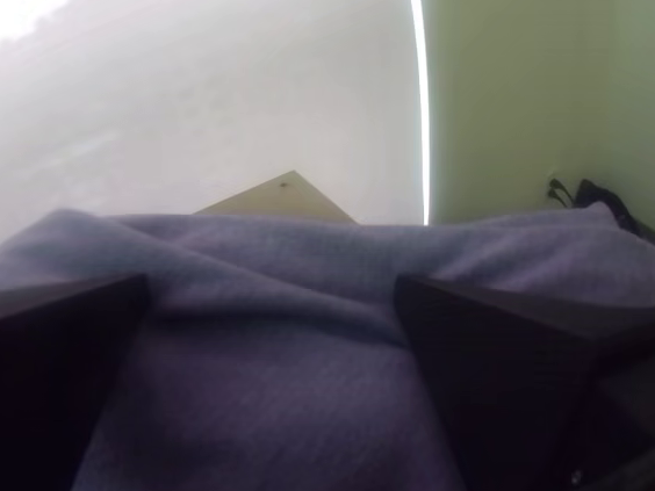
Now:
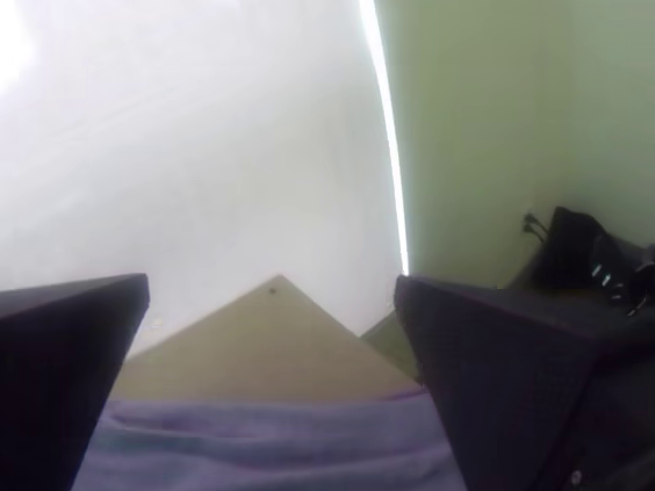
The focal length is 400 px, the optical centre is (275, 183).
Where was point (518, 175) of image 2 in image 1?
[547, 135]
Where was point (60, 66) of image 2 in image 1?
out of view
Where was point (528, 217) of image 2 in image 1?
[554, 182]
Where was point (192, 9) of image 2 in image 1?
out of view
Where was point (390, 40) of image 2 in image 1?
out of view
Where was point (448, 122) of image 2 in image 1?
[481, 61]
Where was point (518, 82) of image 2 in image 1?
[554, 39]
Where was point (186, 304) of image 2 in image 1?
[194, 206]
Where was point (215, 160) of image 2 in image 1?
[238, 56]
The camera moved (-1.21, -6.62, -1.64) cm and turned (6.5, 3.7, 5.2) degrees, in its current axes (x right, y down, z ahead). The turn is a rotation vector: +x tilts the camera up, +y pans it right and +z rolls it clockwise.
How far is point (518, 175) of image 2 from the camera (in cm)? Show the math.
In image 1: (547, 135)
Lens distortion: too large to triangulate
Depth ≈ 96.0 cm
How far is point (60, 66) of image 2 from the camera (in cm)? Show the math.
In image 1: out of view, so can't triangulate
Depth ≈ 37.0 cm
